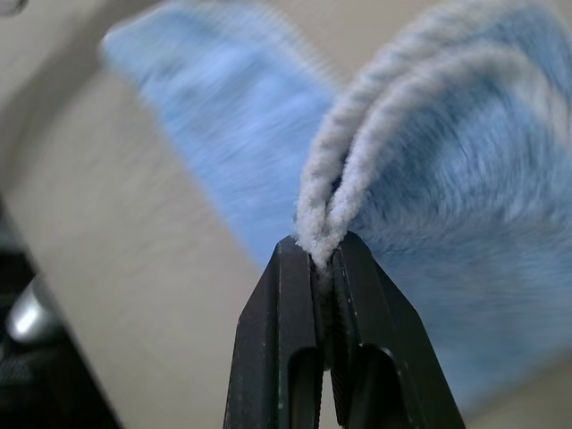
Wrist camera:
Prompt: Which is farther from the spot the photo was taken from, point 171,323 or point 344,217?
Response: point 171,323

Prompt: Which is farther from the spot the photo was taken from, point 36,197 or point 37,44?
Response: point 37,44

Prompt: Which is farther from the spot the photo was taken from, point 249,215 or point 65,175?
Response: point 65,175

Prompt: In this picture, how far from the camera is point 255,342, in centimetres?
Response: 6.2

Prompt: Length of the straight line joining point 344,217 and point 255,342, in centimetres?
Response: 3.3

